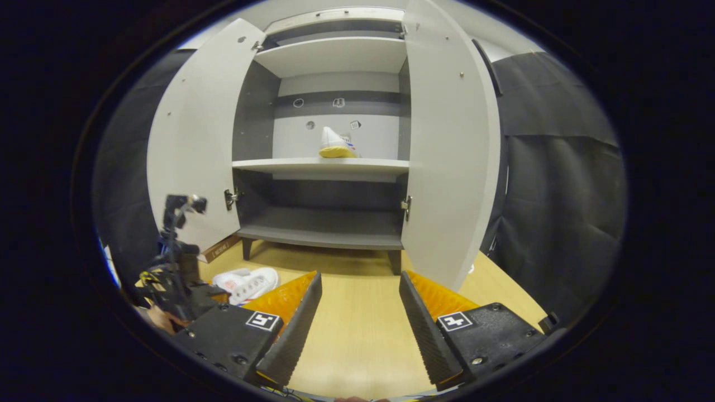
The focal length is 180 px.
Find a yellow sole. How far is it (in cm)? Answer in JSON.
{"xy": [333, 151], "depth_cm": 36.2}
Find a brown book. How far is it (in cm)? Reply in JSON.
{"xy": [227, 243], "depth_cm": 54.9}
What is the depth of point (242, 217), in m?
0.490
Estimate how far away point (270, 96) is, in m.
0.512
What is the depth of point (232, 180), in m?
0.426
